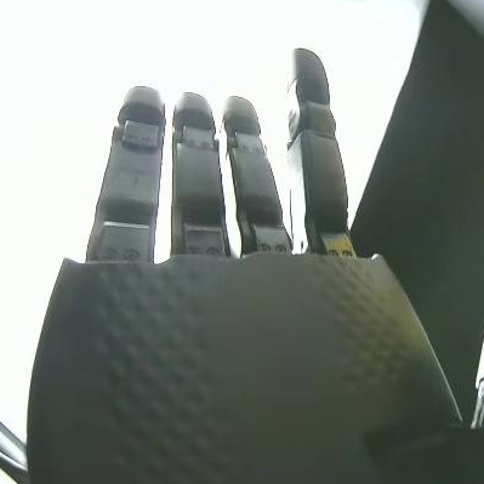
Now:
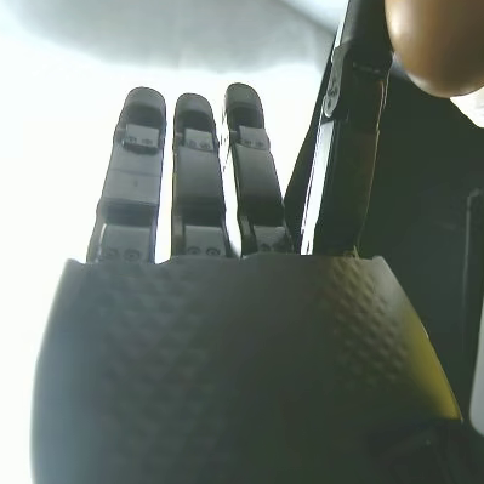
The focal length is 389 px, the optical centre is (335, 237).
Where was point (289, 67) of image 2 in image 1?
[390, 4]
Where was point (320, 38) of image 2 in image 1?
out of view
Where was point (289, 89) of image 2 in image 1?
[388, 25]
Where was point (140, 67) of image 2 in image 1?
out of view
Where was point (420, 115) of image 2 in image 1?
out of view
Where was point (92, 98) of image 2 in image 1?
out of view
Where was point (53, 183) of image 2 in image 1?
[210, 62]
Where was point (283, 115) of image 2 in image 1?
[382, 50]
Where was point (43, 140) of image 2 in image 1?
[208, 22]
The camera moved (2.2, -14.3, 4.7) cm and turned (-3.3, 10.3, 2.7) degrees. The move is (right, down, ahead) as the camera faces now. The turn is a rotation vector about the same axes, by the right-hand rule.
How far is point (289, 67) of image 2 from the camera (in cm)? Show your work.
Same point in image 1: (390, 4)
Lens distortion: too large to triangulate
Depth ≈ 44.7 cm
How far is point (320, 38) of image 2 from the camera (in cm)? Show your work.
Same point in image 1: out of view, so can't triangulate
Depth ≈ 46.8 cm
